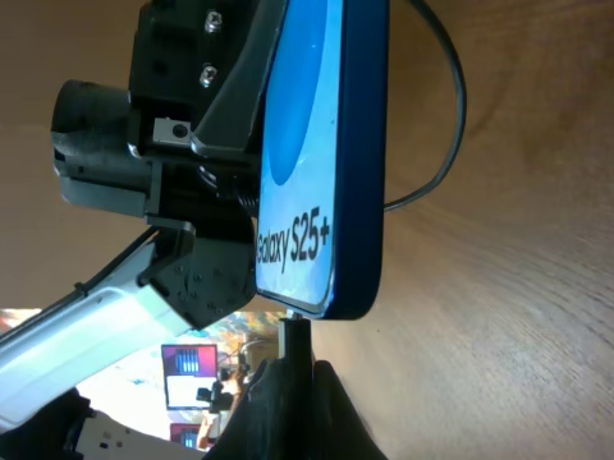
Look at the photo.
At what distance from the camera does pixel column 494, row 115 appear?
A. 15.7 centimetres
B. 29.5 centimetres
B.
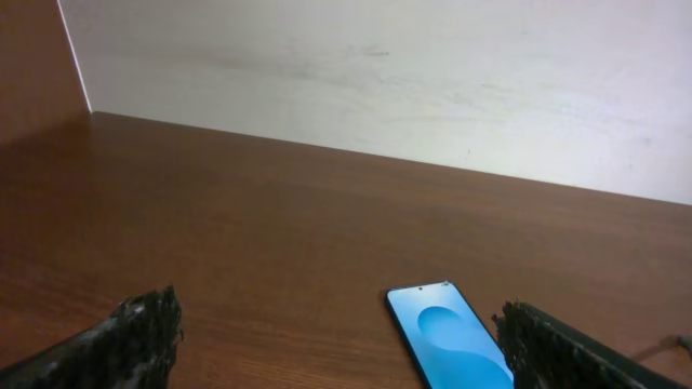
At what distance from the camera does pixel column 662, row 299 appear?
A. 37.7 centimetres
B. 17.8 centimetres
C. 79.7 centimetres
A.
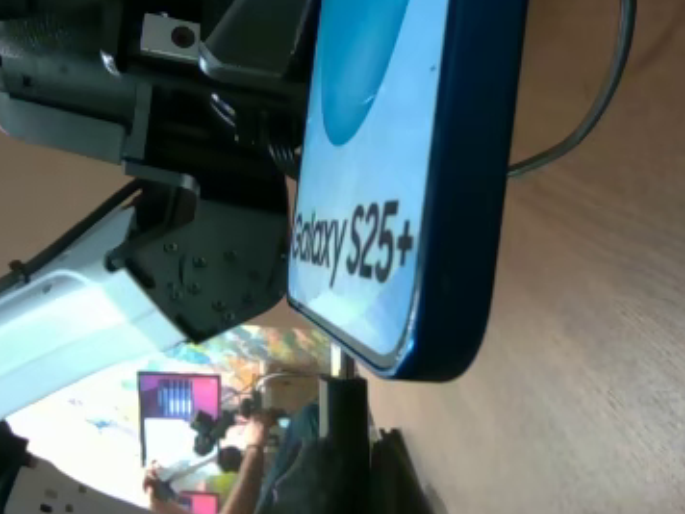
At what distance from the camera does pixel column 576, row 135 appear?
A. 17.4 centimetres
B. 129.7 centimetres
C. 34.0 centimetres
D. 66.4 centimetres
C.
